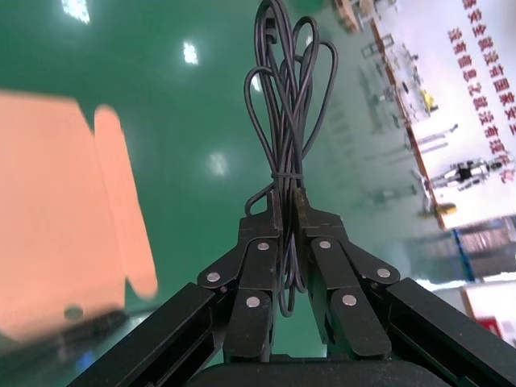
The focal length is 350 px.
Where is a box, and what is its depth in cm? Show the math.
Location: (40, 239)
Endpoints: (15, 93), (40, 334)
Apparent size = √((40 − 15)² + (334 − 93)²) = 242 px
Real size ≈ 29.6 cm
Distance from the camera = focal length × real size ÷ apparent size = 350 × 29.6 ÷ 242 = 42.8 cm
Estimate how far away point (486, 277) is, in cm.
389.2
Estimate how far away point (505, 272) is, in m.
3.809
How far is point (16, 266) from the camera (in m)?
0.395
